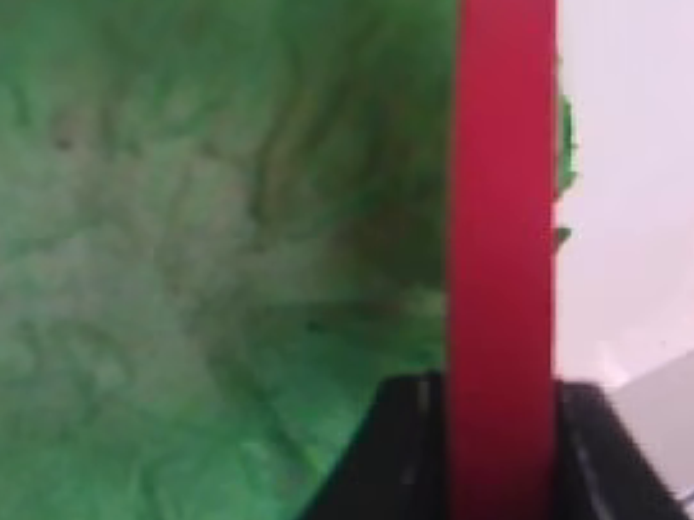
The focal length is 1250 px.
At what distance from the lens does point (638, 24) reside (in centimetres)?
20.8

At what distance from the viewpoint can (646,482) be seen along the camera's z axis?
0.311 feet

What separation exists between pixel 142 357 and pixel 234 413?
0.016 m

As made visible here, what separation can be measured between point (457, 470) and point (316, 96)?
76mm

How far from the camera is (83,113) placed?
0.151 metres

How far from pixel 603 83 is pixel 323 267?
0.222 feet

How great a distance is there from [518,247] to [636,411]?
149mm

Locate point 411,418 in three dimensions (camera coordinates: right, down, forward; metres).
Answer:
(0.005, 0.013, 0.108)

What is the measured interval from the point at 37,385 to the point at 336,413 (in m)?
0.041

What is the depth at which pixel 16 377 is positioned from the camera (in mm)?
160

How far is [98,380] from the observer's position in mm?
164

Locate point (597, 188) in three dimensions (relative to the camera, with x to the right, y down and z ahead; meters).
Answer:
(0.044, -0.012, 0.217)

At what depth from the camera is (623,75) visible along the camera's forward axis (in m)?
0.210

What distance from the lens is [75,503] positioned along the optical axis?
0.169 meters

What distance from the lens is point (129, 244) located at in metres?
0.159

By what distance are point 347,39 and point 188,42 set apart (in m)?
0.021

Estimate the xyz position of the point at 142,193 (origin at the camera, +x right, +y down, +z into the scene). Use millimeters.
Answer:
(-25, -8, 157)

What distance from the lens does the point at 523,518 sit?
97 mm
